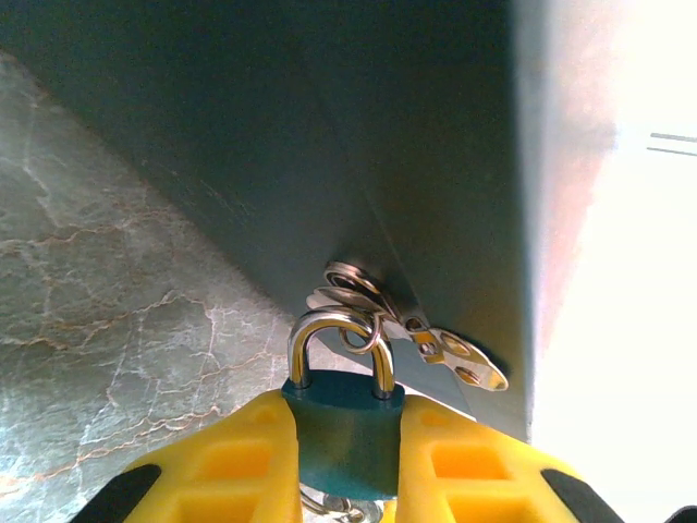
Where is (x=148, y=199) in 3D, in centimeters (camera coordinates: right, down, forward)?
(-4.2, -1.4, 9.2)

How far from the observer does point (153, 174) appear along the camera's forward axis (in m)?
0.085

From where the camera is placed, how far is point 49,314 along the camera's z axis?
0.083 meters

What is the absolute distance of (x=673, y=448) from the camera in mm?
513

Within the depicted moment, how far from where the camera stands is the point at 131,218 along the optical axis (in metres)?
0.090

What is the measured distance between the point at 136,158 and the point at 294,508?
0.068 meters

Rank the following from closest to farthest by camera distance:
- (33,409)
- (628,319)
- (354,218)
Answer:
(354,218) → (33,409) → (628,319)

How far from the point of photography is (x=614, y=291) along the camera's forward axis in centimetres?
60.4

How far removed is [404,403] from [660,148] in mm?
744

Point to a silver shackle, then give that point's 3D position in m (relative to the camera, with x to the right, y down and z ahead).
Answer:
(298, 353), at (-0.009, 0.018, 0.083)

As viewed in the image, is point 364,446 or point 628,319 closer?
point 364,446

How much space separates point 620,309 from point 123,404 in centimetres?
65.8

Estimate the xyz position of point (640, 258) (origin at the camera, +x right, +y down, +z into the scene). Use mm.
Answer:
(423, -5, 603)

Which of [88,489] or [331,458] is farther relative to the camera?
[88,489]

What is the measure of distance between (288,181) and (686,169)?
76.3 centimetres

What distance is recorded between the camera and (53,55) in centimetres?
6.2

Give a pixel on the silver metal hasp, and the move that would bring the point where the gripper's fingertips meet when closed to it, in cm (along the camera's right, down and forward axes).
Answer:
(452, 354), offset (1.9, -1.8, -1.5)

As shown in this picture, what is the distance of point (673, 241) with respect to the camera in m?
0.594

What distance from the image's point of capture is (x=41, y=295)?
0.081 m
